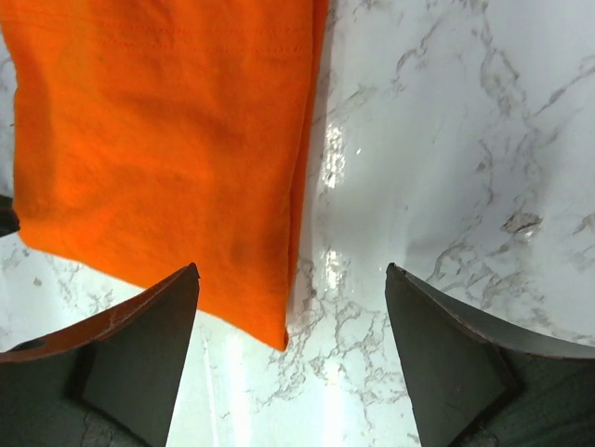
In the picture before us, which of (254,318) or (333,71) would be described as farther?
(254,318)

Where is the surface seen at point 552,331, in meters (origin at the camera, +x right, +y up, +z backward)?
(0.101, -0.042, -0.141)

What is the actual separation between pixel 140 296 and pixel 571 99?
0.153m

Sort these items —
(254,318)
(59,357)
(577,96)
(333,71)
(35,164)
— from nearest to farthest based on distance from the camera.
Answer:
1. (59,357)
2. (577,96)
3. (333,71)
4. (254,318)
5. (35,164)

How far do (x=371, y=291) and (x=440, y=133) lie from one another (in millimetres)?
76

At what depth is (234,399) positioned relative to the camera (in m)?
0.231

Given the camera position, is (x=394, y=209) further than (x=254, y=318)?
No

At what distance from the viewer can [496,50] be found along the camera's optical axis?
0.125 meters

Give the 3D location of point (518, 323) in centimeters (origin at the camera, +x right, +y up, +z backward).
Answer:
(9.0, -4.0, -14.6)

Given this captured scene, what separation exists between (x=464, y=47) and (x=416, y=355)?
10.7 centimetres

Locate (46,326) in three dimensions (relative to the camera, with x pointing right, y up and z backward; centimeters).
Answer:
(-21.3, -8.7, -30.8)

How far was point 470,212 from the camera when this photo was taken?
14.2 cm

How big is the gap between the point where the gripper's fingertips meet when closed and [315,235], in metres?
0.032

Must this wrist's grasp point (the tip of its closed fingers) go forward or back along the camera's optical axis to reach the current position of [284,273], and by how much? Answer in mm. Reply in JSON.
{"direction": "forward", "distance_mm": 20}

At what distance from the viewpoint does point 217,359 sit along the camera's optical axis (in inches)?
8.96

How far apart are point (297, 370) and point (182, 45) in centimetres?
17.2

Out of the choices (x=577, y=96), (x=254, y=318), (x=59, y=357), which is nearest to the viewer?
(x=59, y=357)

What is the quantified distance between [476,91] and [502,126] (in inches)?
0.61

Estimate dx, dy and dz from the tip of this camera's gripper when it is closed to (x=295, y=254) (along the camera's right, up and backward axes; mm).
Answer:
(2, 6, -26)

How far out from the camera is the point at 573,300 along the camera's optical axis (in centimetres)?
13.5

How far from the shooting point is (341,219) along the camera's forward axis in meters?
0.166

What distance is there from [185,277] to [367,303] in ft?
0.282

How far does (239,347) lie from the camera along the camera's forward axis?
216mm

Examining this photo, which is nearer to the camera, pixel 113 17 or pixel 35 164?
pixel 113 17

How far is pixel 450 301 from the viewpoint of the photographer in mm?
104

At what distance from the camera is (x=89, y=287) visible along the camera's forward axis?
0.265 m

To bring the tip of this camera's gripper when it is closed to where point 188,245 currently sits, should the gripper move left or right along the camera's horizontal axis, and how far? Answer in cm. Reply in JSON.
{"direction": "left", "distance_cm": 5.2}
